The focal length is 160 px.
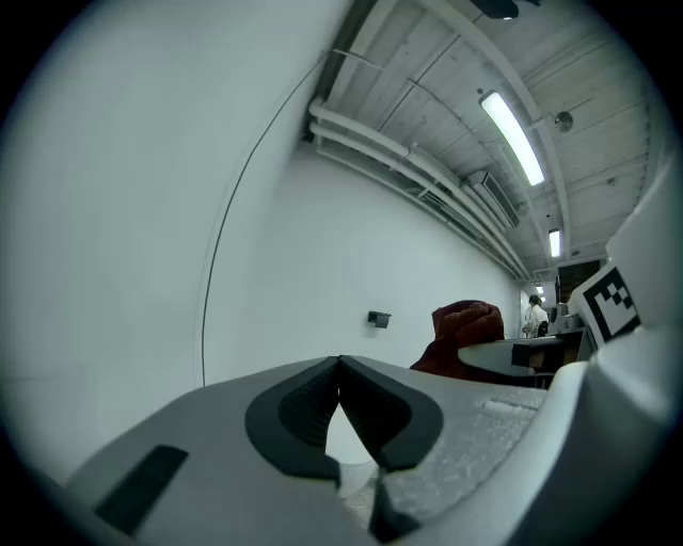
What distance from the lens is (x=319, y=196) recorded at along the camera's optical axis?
140.7 cm

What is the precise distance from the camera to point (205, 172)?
0.313 metres

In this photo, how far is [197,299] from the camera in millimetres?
462

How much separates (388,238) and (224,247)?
4.800 ft

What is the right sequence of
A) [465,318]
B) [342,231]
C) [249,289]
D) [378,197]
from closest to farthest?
1. [465,318]
2. [249,289]
3. [342,231]
4. [378,197]

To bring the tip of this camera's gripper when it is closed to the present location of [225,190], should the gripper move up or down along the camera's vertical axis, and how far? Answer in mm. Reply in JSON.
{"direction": "up", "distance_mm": 354}

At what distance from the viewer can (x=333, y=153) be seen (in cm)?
151.4

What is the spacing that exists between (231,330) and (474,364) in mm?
1193

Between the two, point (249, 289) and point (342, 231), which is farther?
point (342, 231)

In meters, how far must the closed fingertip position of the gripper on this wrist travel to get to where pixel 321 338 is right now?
1.217

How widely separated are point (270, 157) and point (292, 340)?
1.260 meters

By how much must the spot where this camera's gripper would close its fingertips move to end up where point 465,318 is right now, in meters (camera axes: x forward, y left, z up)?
(0.019, -0.111, 0.011)

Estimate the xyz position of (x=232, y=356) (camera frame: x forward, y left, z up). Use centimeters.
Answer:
(94.3, 78.2, -59.1)

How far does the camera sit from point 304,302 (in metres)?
1.217

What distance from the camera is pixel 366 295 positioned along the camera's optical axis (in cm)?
143.4

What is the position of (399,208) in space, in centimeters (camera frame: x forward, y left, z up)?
(178.4, -68.9, 78.6)

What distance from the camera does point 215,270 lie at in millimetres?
569

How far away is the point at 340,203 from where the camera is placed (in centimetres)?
148.3

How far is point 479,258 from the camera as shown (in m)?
2.492

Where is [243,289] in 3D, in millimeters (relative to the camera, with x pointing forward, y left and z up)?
(1056, 709, -112)

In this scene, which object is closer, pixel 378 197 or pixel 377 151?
pixel 377 151

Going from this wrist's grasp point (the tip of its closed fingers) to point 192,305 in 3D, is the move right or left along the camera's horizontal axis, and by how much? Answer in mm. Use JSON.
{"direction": "left", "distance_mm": 519}

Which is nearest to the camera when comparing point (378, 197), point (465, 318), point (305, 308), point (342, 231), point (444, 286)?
point (465, 318)

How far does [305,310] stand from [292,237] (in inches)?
23.56

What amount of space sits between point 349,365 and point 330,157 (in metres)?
1.894

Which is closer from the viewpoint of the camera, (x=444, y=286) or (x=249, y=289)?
(x=249, y=289)

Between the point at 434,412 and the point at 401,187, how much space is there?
7.759 ft
